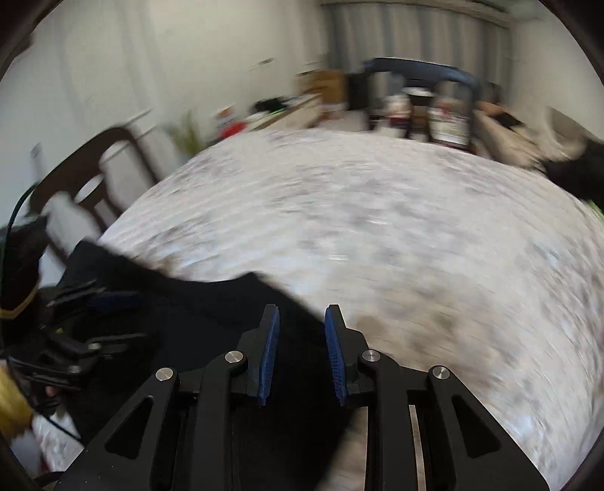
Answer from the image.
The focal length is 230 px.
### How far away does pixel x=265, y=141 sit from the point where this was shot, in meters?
That's 0.42 meters.

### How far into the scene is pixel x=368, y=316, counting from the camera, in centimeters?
Close to 16 centimeters.

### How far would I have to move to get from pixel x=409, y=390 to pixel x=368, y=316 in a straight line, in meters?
0.09 meters

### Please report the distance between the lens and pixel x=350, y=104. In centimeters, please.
Close to 288 centimeters.

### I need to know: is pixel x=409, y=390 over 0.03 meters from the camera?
Yes

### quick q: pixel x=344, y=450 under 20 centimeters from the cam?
Yes

